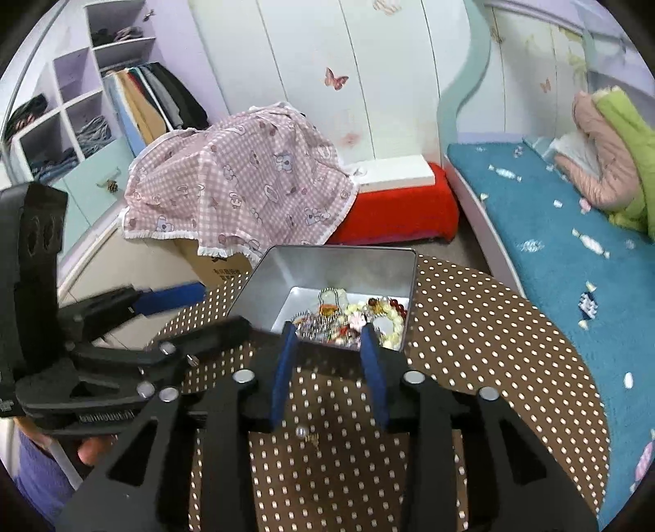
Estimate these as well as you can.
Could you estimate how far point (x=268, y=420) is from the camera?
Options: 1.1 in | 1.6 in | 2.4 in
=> 2.4 in
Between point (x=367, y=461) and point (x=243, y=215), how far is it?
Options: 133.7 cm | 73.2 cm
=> 73.2 cm
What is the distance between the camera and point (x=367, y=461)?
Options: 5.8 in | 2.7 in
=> 5.8 in
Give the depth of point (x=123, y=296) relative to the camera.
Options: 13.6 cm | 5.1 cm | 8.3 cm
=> 13.6 cm
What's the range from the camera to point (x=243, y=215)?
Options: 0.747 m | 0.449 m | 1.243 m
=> 0.747 m
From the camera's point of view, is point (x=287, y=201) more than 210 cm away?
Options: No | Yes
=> No
